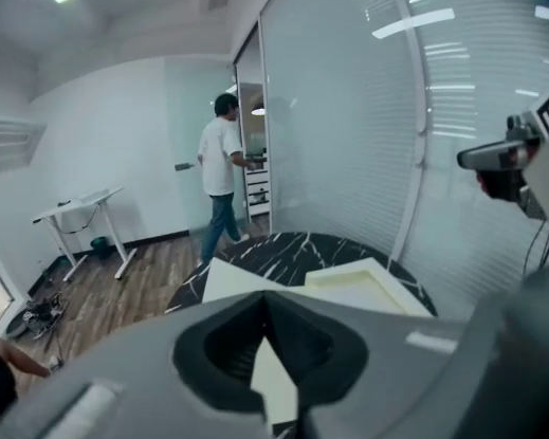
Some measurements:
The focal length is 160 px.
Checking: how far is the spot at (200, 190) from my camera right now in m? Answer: 1.87 m
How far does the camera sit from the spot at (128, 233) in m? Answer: 1.70 m
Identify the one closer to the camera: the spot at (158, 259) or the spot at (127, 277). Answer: The spot at (127, 277)
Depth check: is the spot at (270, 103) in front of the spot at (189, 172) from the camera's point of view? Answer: Yes
